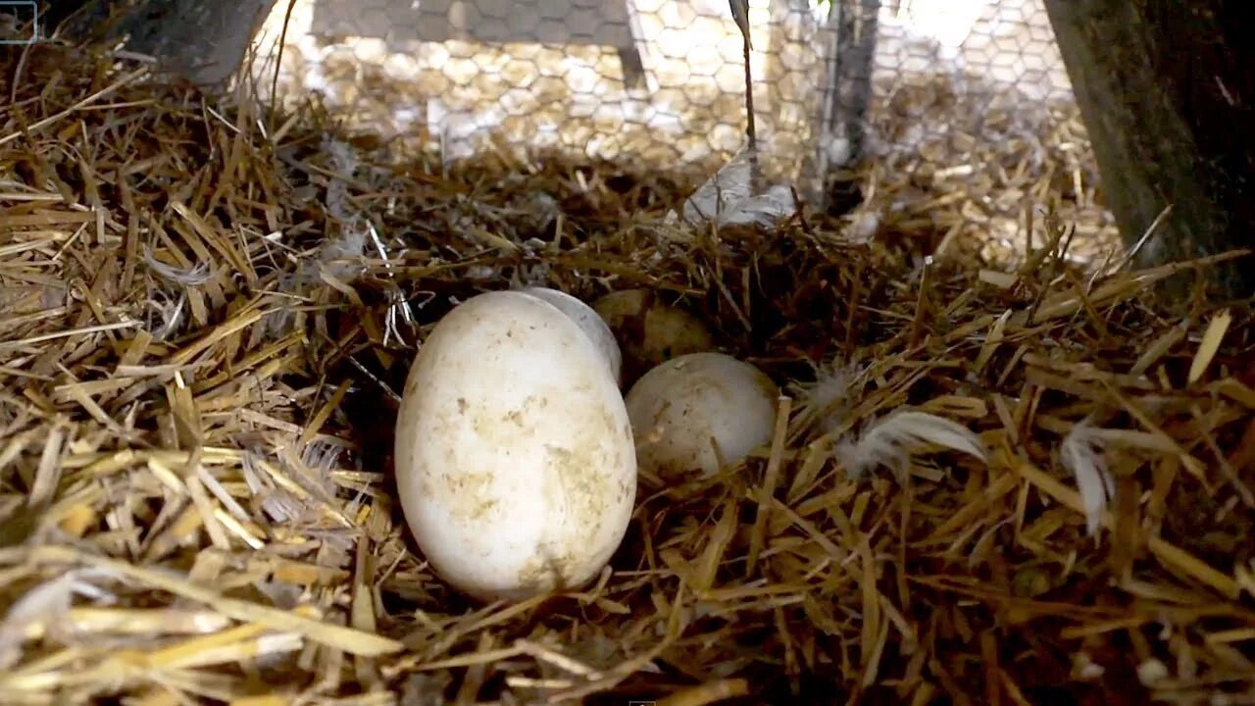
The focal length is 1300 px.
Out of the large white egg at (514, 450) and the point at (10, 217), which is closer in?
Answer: The large white egg at (514, 450)
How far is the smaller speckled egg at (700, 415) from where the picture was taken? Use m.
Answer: About 0.397 m
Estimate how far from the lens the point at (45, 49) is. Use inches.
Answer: About 19.7 in
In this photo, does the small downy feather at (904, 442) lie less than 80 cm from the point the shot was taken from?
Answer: Yes
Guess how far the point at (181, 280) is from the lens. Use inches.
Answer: About 16.4 in
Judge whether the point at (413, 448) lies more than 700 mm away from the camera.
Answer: No
